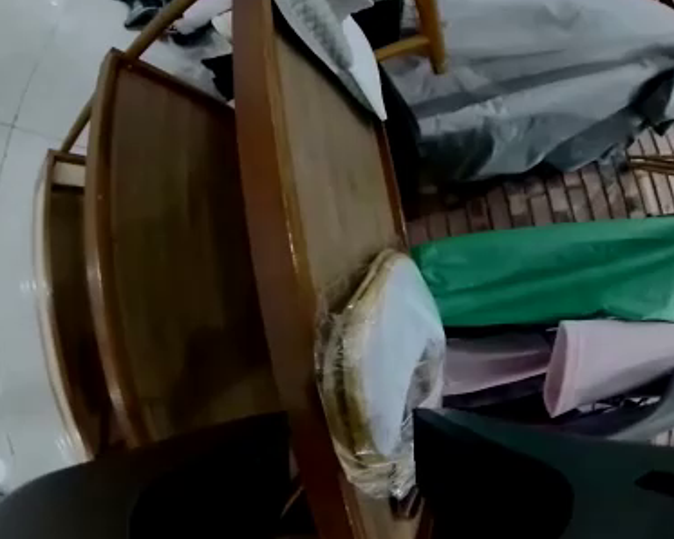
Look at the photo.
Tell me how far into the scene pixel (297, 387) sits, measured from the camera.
About 11.2 centimetres from the camera.

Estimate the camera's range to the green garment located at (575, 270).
Estimated at 27.5 centimetres.

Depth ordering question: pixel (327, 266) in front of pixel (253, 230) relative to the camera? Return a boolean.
false

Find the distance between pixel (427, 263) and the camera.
Roughly 35.9 centimetres.

